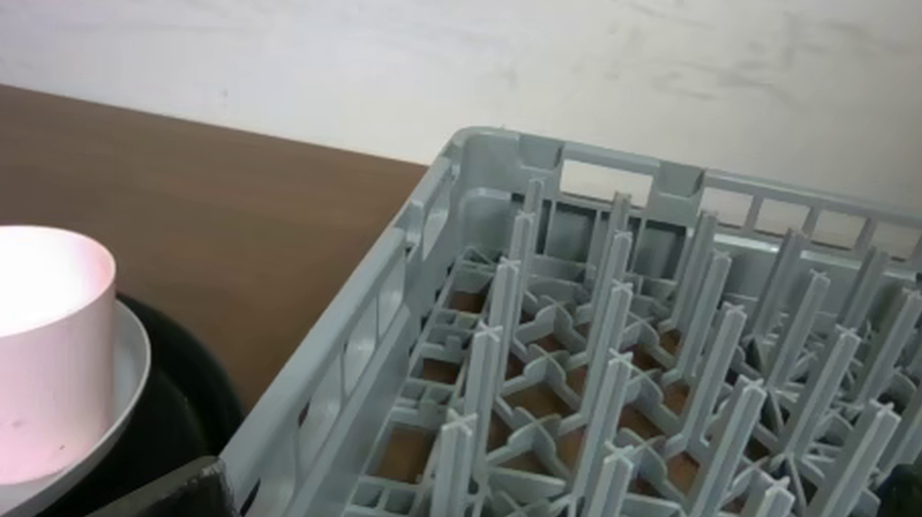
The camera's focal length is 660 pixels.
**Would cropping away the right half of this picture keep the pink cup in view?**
yes

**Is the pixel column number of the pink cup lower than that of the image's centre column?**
yes

